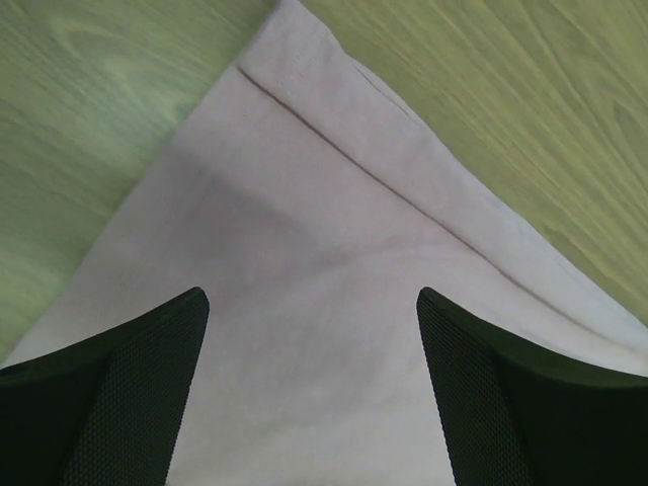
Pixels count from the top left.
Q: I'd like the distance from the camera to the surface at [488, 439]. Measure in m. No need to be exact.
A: Roughly 0.09 m.
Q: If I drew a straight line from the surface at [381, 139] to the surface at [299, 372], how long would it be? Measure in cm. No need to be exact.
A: Roughly 13 cm.
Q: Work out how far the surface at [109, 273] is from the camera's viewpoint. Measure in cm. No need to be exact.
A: Roughly 17 cm.
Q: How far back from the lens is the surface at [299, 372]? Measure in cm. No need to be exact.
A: Roughly 21 cm.
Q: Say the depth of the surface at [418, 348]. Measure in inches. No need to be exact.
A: Roughly 9 in.
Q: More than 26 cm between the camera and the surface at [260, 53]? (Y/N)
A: N.
